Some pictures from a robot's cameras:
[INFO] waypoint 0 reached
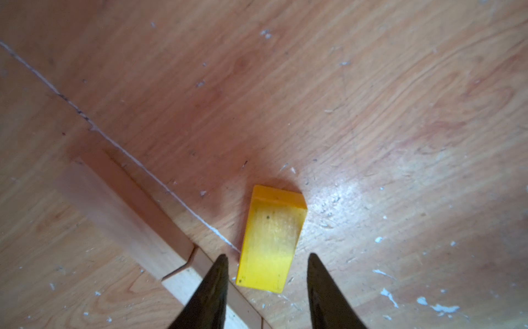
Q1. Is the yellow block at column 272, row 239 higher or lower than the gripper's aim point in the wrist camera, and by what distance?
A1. up by 0.6 centimetres

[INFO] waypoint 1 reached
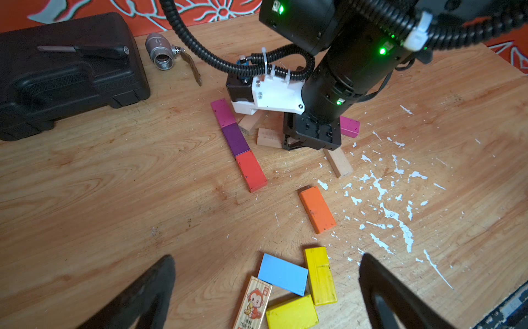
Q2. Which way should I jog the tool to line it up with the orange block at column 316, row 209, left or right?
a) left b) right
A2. b

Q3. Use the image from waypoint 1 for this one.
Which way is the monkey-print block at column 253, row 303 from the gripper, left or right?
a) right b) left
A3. b

